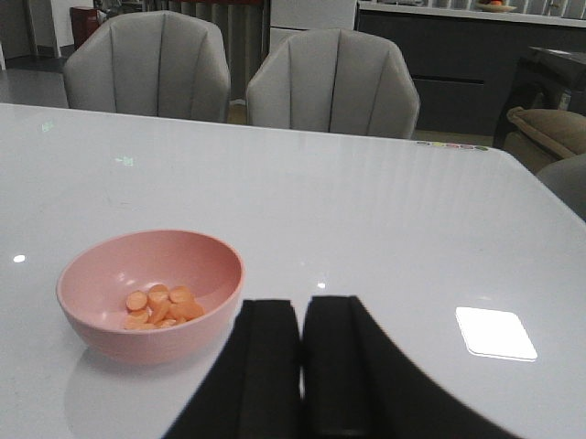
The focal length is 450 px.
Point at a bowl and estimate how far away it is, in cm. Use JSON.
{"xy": [129, 262], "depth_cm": 38.2}
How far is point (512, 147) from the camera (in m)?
1.619
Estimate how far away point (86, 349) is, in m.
0.347
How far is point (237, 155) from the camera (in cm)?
75.6
